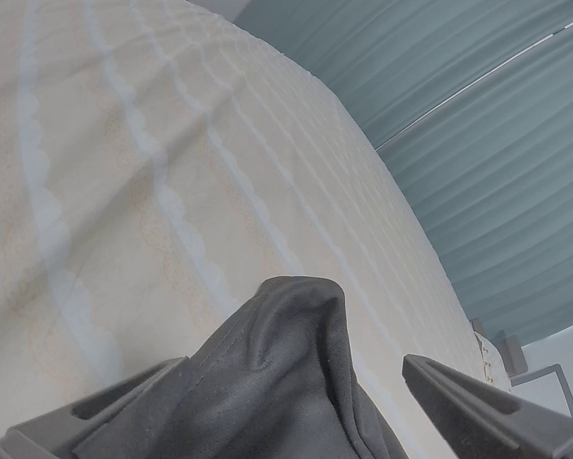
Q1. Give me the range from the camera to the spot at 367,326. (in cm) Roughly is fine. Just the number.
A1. 23

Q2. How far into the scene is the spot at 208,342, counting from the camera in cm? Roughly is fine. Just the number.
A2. 11

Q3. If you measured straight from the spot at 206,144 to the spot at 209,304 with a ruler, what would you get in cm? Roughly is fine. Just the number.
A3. 14

